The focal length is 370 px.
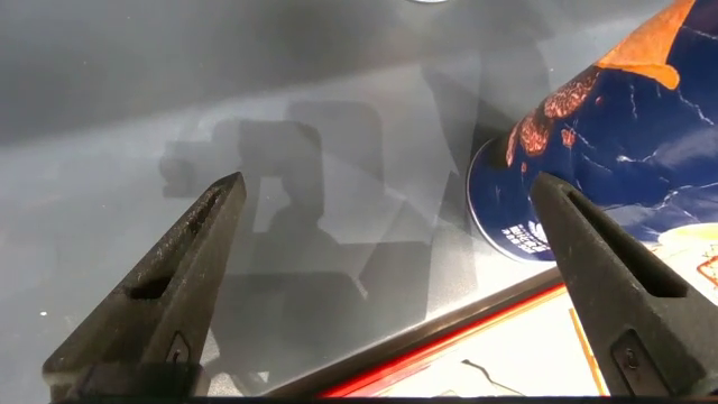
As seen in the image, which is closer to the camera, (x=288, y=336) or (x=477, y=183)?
(x=288, y=336)

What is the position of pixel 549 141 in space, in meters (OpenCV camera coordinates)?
(0.064, -0.022, 0.124)

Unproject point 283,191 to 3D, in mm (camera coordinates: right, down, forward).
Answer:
(-31, -6, 150)

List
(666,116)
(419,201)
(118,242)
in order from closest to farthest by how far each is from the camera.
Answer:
(666,116)
(118,242)
(419,201)

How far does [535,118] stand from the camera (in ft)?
0.440

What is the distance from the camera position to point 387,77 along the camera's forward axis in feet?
0.567

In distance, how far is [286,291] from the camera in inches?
5.52

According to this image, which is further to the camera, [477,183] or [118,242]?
[477,183]

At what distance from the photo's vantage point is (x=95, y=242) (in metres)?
0.133

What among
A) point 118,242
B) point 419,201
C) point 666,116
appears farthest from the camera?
point 419,201

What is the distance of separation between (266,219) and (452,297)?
0.083m

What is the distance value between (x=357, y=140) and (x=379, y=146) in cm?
1.0

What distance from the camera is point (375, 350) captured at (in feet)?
0.467

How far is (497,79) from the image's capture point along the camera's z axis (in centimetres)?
18.7

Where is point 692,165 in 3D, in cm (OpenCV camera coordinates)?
(7.9, -1.0, 8.6)

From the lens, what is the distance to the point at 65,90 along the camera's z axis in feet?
0.473

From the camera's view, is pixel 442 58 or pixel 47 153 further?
pixel 442 58

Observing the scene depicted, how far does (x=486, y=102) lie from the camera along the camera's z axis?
18.2 centimetres

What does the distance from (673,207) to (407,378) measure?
0.105m

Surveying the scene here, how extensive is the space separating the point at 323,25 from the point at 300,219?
0.094 meters

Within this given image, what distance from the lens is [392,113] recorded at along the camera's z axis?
0.553 ft

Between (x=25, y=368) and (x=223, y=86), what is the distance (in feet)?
0.402

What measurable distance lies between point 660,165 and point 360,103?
11.2 centimetres
